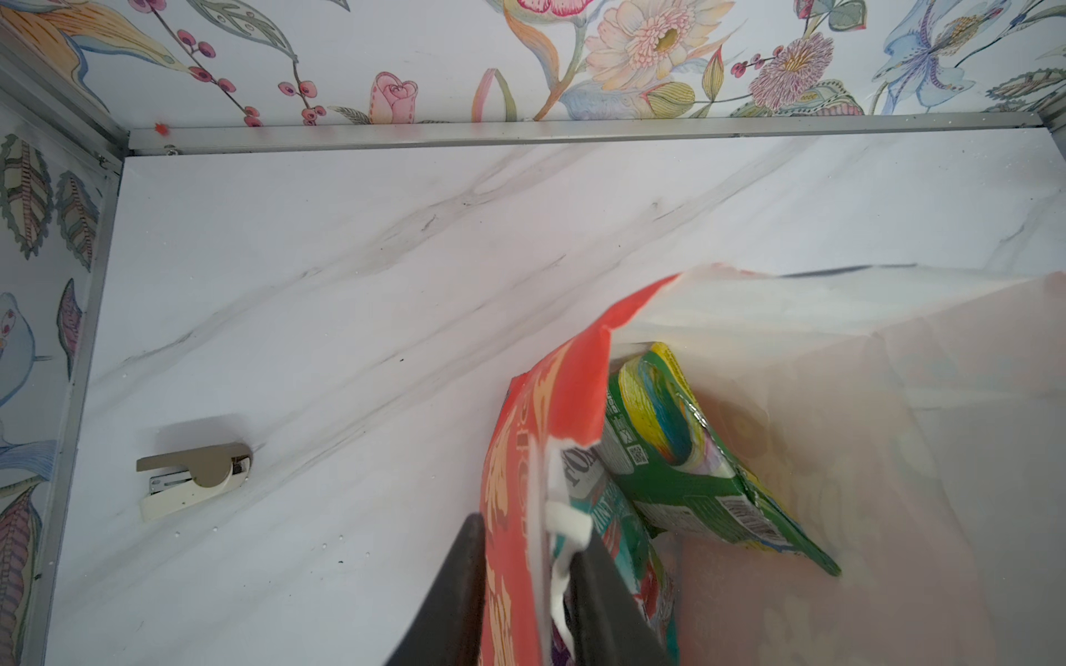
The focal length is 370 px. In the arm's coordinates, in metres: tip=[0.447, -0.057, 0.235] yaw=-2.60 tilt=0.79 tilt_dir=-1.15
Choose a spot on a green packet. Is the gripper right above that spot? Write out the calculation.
Green packet: pixel (679, 456)
Going straight down, the gripper lands at: (528, 536)
Gap right in the image: about 0.085 m
Gap up in the image: about 0.017 m
Image right, in the arm's axes = (cos(yaw), sin(yaw)) = (cos(-2.60), sin(-2.60)) = (-0.857, -0.516)
Image up, in the arm's axes = (-sin(yaw), cos(yaw)) = (0.516, -0.857)
Move = gap right * image right + gap up * image up = 0.085 * (-0.857, -0.516) + 0.017 * (0.516, -0.857) = (-0.064, -0.058) m
New position = tip + move = (0.447, -0.057) + (-0.064, -0.058) = (0.383, -0.115) m
Length of the move = sqrt((-0.064)^2 + (-0.058)^2) = 0.086 m
Lined up (within 0.02 m)? 0.086 >= 0.02, so no
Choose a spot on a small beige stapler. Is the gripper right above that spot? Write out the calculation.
Small beige stapler: pixel (216, 465)
Going straight down, the gripper lands at: (528, 536)
Gap right in the image: about -0.196 m
Gap up in the image: about 0.010 m
Image right, in the arm's axes = (cos(yaw), sin(yaw)) = (cos(-2.60), sin(-2.60)) = (-0.857, -0.516)
Image up, in the arm's axes = (-sin(yaw), cos(yaw)) = (0.516, -0.857)
Move = gap right * image right + gap up * image up = -0.196 * (-0.857, -0.516) + 0.010 * (0.516, -0.857) = (0.173, 0.093) m
New position = tip + move = (0.447, -0.057) + (0.173, 0.093) = (0.620, 0.036) m
Length of the move = sqrt(0.173^2 + 0.093^2) = 0.196 m
Lined up (within 0.02 m)? 0.196 >= 0.02, so no
